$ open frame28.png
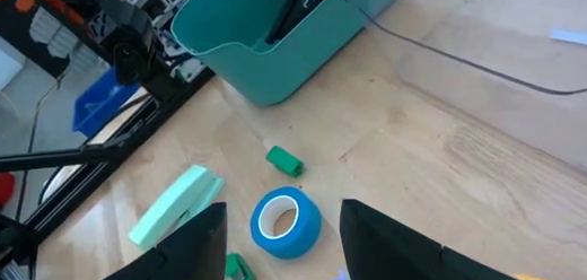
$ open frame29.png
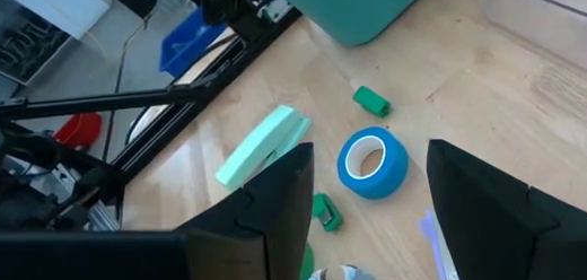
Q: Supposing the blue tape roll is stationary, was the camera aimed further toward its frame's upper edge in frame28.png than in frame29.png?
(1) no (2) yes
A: 2
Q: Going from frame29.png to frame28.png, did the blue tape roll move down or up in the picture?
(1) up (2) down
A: 2
